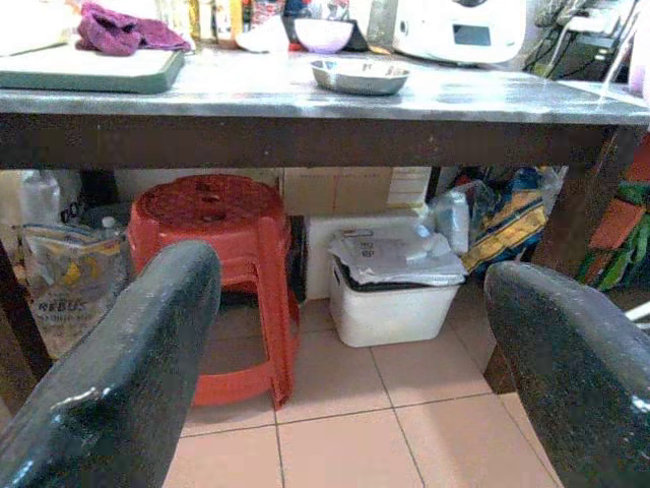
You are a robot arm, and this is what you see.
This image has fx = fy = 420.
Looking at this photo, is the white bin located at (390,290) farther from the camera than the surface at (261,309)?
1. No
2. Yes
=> 2.
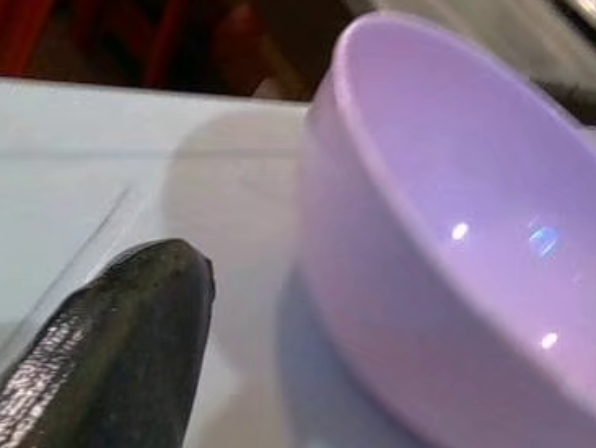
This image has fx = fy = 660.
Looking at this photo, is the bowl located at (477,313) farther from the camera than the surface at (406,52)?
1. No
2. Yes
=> 1.
